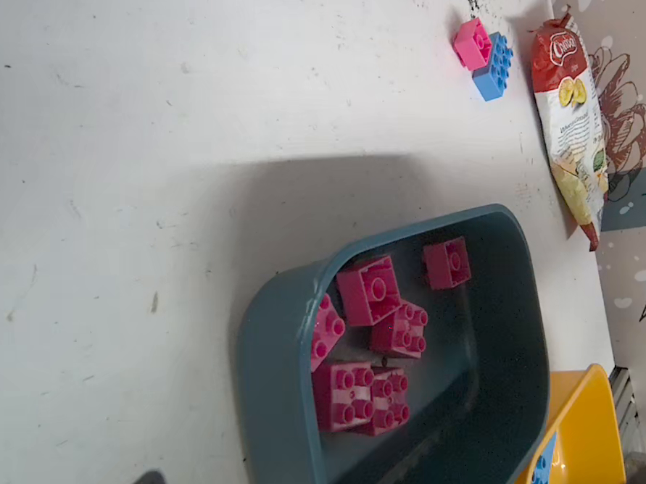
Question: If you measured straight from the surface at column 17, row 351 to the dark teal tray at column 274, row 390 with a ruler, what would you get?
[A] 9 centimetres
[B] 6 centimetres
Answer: [A]

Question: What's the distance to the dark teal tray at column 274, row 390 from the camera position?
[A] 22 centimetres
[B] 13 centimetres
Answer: [A]

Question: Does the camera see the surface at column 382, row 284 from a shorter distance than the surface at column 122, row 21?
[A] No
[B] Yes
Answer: [A]

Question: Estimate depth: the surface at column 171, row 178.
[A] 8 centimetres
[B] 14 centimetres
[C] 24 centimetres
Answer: [C]

